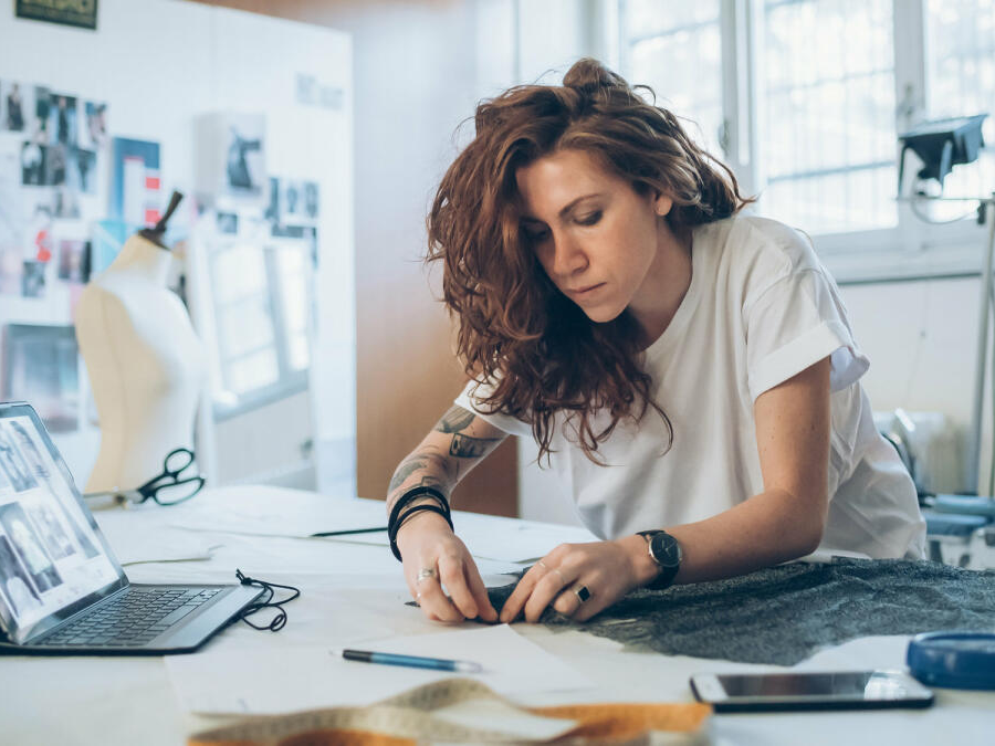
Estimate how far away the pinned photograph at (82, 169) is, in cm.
255.1
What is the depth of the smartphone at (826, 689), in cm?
61.3
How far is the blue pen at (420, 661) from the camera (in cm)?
68.9
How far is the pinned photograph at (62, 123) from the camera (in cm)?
251.8
